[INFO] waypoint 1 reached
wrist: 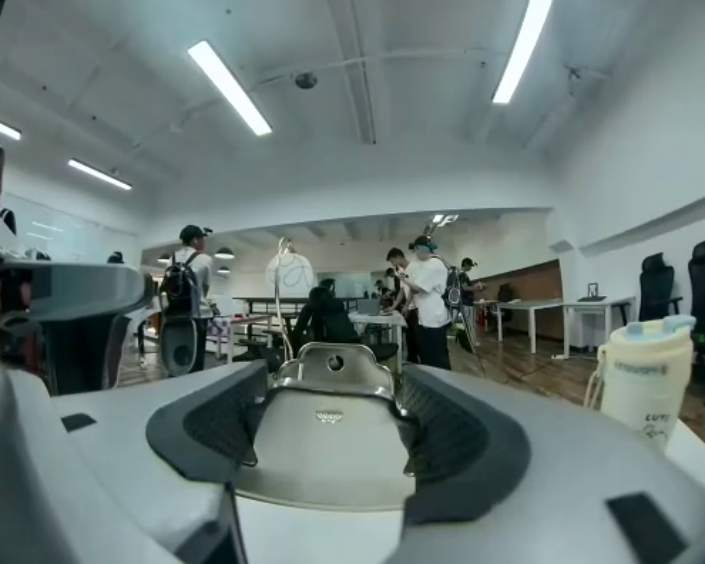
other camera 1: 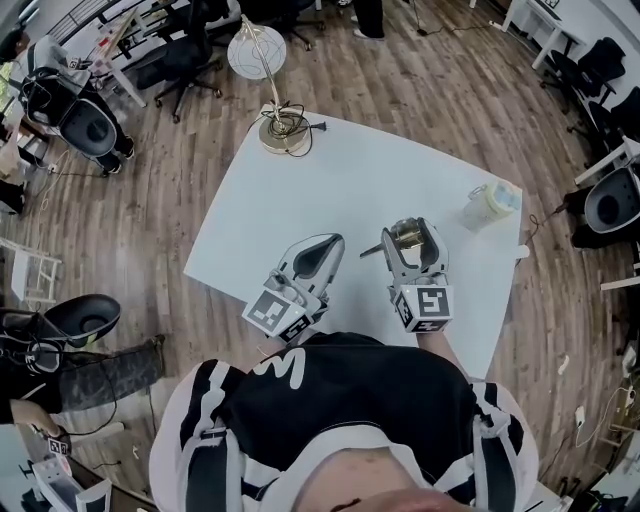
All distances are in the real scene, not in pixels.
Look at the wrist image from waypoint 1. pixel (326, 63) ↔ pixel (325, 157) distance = 1.42 metres
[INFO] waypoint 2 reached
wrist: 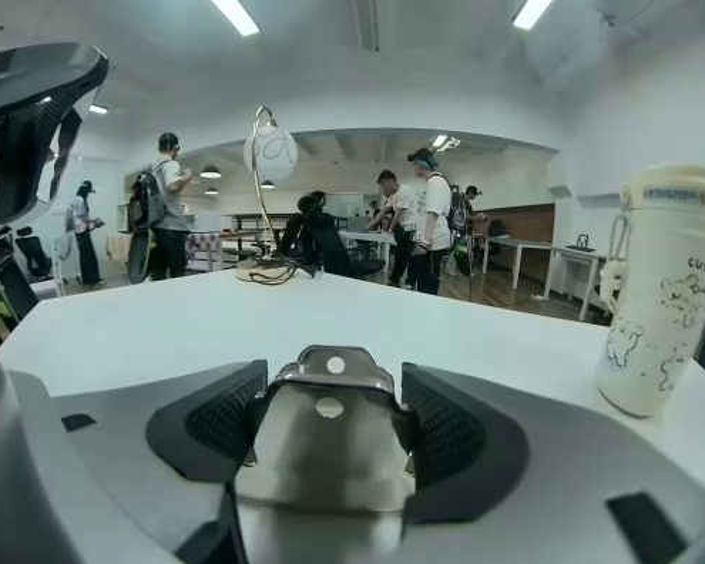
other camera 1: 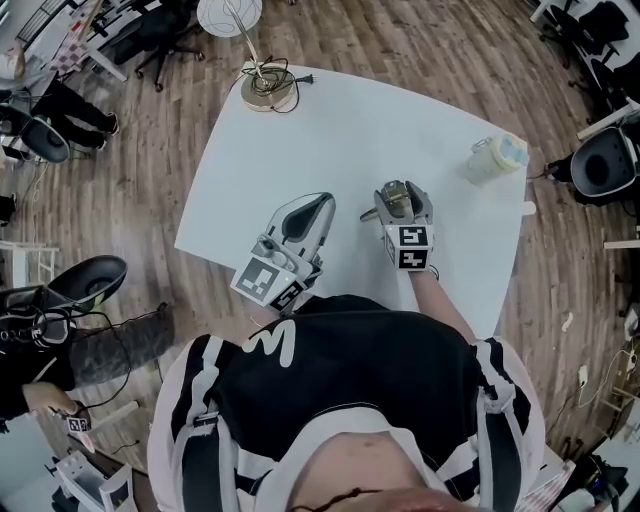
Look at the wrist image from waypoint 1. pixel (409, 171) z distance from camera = 2.83 metres
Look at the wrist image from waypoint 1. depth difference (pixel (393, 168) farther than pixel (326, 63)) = 1.17 metres
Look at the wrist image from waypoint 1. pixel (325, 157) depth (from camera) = 3.01 metres
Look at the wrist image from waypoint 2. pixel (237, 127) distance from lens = 2.42 metres
